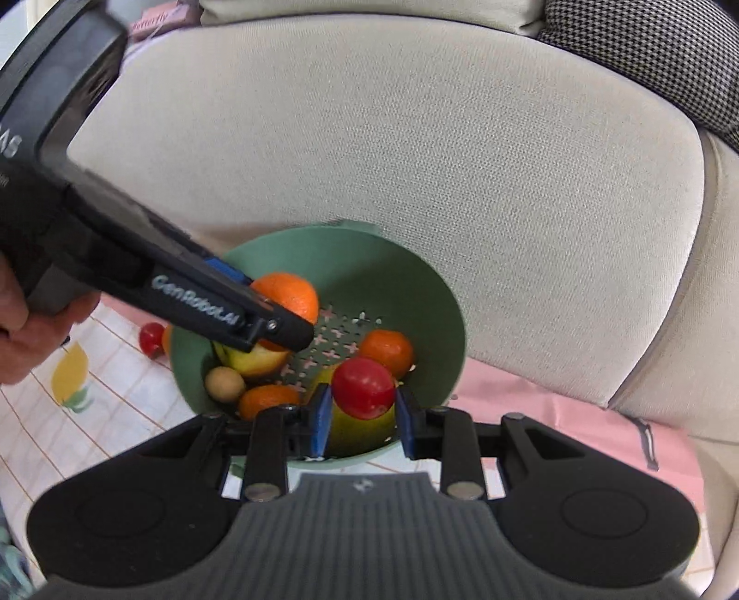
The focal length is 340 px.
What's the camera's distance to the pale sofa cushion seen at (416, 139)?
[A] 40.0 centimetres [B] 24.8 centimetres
[B] 24.8 centimetres
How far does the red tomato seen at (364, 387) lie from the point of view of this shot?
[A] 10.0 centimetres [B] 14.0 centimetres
[B] 14.0 centimetres
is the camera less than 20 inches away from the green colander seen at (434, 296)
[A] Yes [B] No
[A] Yes
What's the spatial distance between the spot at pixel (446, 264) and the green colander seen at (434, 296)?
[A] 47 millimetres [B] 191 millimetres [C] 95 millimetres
[A] 47 millimetres
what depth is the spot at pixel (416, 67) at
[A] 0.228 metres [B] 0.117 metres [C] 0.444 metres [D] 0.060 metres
[A] 0.228 metres
